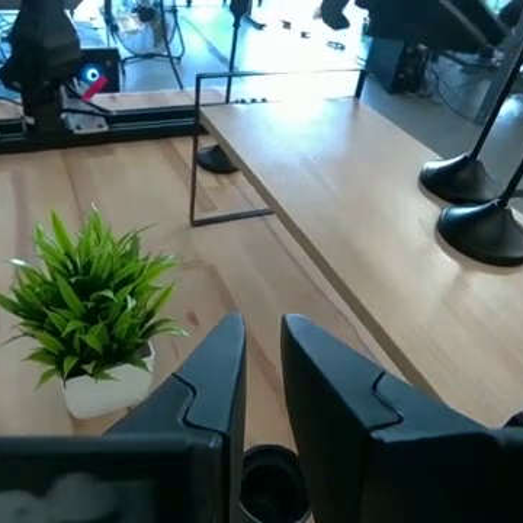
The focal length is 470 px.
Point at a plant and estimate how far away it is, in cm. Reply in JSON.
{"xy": [86, 302], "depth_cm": 29.3}
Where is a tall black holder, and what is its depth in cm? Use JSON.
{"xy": [480, 227], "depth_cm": 33.9}
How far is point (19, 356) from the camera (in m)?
0.408
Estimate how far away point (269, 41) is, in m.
3.857
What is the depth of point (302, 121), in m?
0.488
